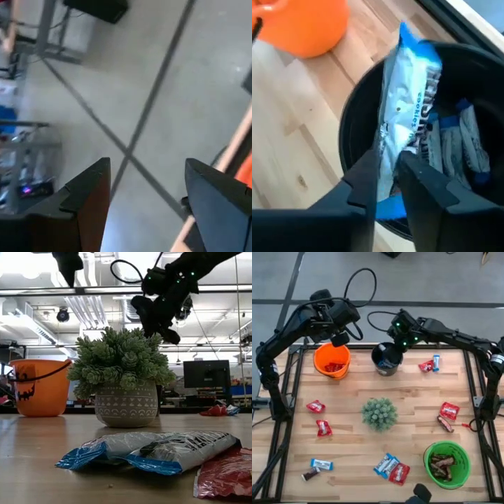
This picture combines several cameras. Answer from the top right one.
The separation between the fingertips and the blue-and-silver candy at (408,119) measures 0.022 m.
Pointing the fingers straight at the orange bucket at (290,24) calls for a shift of 0.096 m to the left and 0.070 m up.
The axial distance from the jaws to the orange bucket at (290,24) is 0.162 m.
